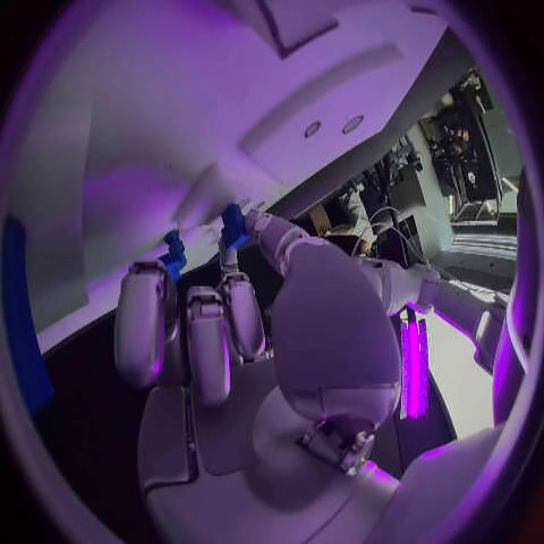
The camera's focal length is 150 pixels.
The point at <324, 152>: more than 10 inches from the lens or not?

no

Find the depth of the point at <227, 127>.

2.4 inches

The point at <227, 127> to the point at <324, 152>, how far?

4.5 inches

